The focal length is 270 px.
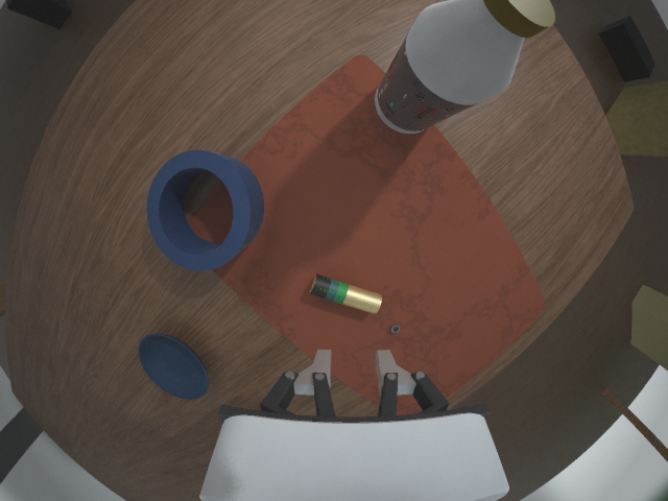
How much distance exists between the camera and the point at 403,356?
301mm

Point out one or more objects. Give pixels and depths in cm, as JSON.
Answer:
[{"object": "nut", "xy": [392, 326], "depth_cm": 28.5}, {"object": "bottle", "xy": [456, 58], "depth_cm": 9.5}, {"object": "bowl", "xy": [173, 365], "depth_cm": 29.9}, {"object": "battery", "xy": [346, 294], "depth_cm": 25.6}]

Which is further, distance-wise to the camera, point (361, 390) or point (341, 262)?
point (361, 390)

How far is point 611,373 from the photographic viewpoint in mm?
1240

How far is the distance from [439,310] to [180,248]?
28.0 centimetres

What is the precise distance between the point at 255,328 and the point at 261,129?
214 millimetres

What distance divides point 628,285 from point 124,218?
2434 mm

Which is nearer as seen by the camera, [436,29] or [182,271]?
[436,29]

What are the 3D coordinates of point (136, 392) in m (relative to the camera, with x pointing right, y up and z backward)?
(-0.338, -0.243, -0.323)

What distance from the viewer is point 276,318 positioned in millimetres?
284

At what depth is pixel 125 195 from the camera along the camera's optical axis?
24.6cm

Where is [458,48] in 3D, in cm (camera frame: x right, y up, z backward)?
(5.8, 9.4, -9.0)

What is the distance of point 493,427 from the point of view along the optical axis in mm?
1223

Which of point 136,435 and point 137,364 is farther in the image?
point 136,435

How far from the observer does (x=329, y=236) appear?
263 mm

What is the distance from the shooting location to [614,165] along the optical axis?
0.793 feet

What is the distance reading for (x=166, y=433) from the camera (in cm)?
34.9

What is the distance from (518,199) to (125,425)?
0.782 m
